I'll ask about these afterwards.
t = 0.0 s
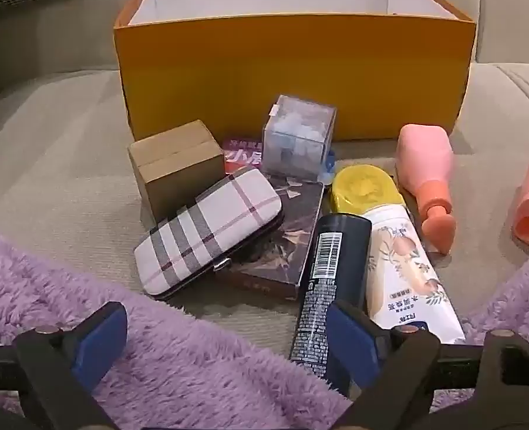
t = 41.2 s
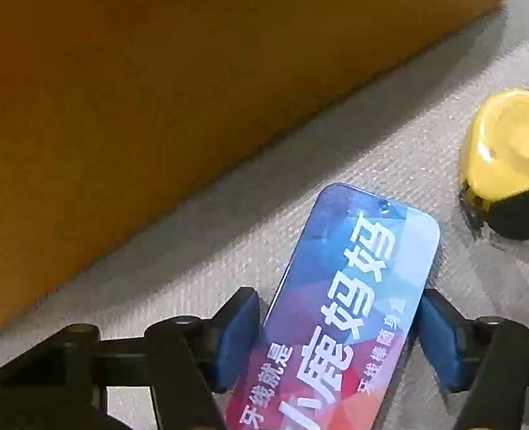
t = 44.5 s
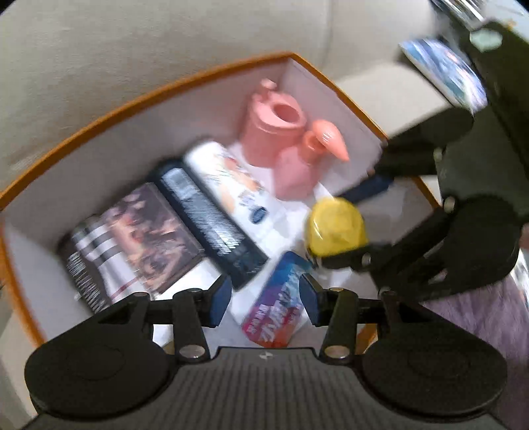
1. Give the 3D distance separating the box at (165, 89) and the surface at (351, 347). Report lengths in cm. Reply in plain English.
roughly 18.5 centimeters
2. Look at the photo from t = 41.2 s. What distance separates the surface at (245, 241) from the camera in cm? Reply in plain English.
I'd estimate 17.9 centimeters.
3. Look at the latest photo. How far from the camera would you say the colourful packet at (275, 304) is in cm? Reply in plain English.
Close to 21.3 centimeters.
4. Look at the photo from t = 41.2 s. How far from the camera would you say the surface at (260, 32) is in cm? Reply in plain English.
The surface at (260, 32) sits about 13.5 centimeters away.
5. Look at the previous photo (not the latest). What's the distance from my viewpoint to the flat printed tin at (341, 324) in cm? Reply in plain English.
Roughly 13.8 centimeters.
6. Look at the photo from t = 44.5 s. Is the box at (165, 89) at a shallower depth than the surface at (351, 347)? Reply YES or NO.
NO
